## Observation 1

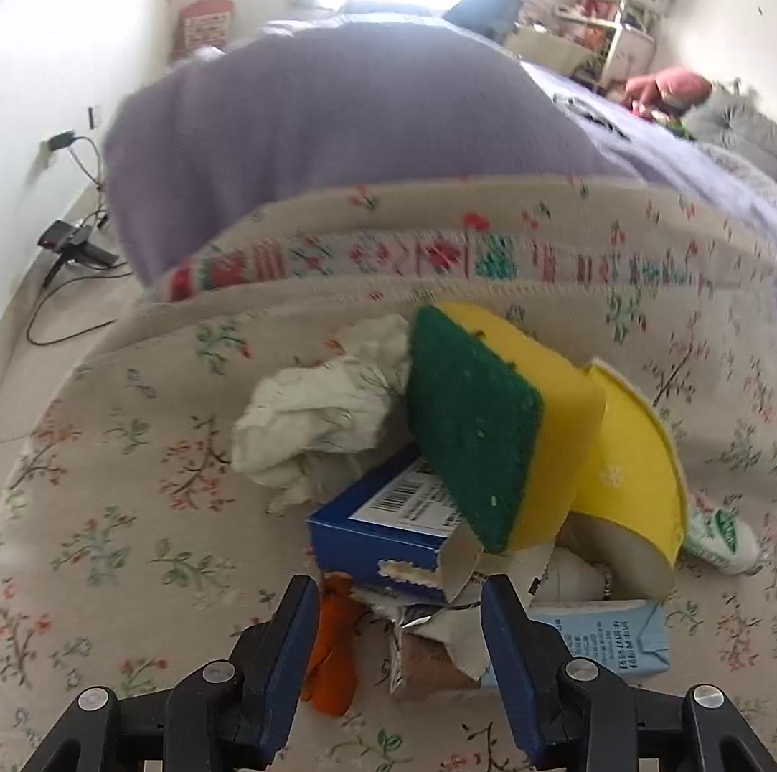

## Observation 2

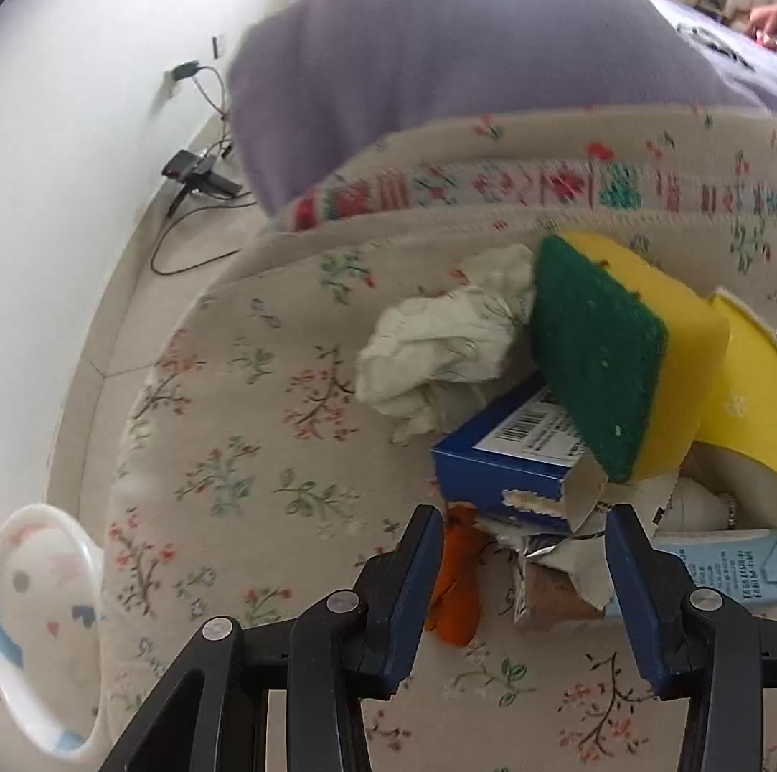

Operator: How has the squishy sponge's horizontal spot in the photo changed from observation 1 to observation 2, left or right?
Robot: right
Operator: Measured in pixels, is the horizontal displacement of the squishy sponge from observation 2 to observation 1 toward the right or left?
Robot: left
